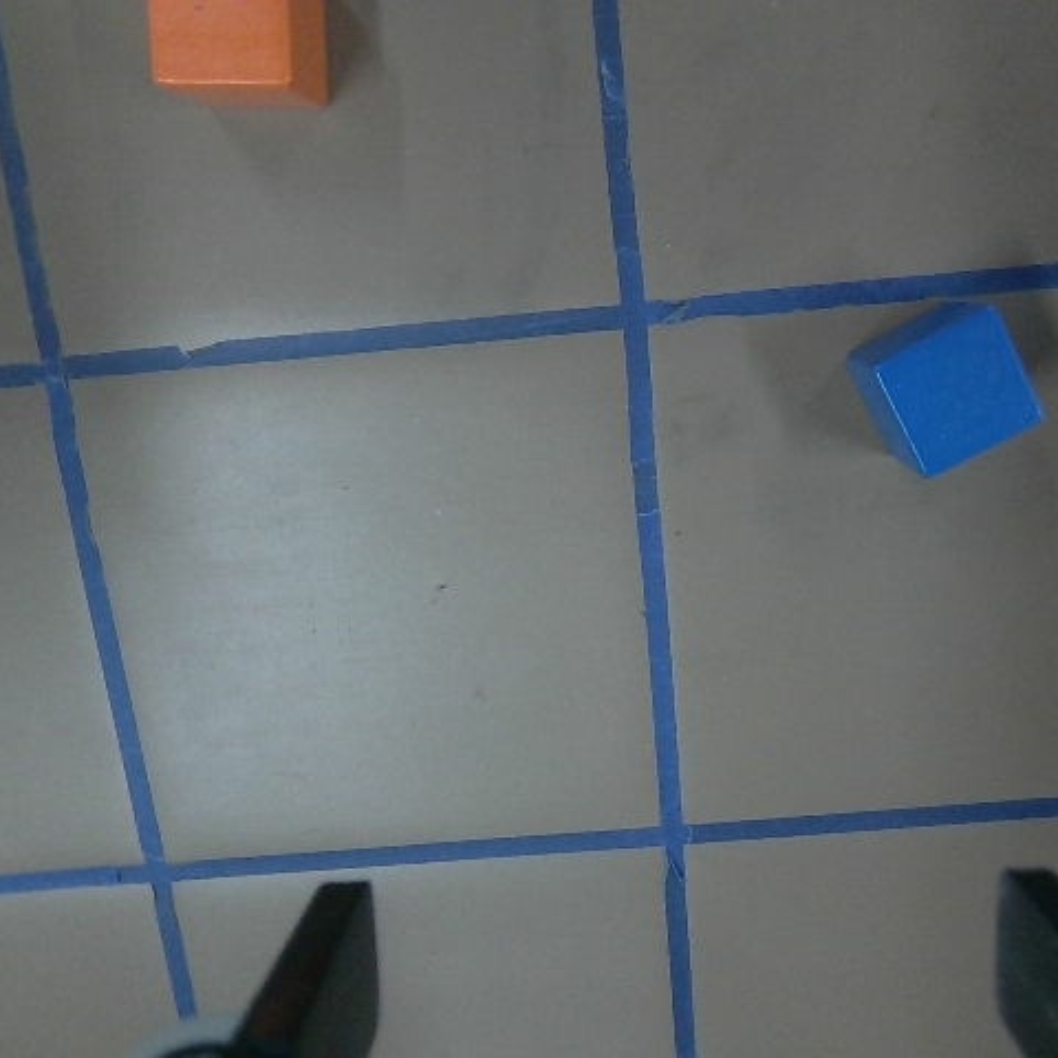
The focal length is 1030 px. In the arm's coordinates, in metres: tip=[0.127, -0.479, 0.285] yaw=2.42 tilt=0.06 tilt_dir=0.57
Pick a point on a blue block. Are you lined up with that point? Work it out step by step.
Blue block: pixel (944, 386)
Going straight down, the gripper lands at: (644, 549)
Error right in the picture ≈ 0.109 m
Error up in the picture ≈ 0.070 m
Picture right, in the arm's axes = (cos(yaw), sin(yaw)) = (cos(2.42), sin(2.42)) = (-0.751, 0.661)
Picture up, in the arm's axes = (-sin(yaw), cos(yaw)) = (-0.661, -0.751)
Move = error right × picture right + error up × picture up = 0.109 × (-0.751, 0.661) + 0.070 × (-0.661, -0.751) = (-0.128, 0.019) m
Goal = tip + move = (0.127, -0.479) + (-0.128, 0.019) = (-0.001, -0.460) m
Length of the move = √((-0.128)² + 0.019²) = 0.129 m
Lined up (within 0.02 m)? 0.129 ≥ 0.02, so no
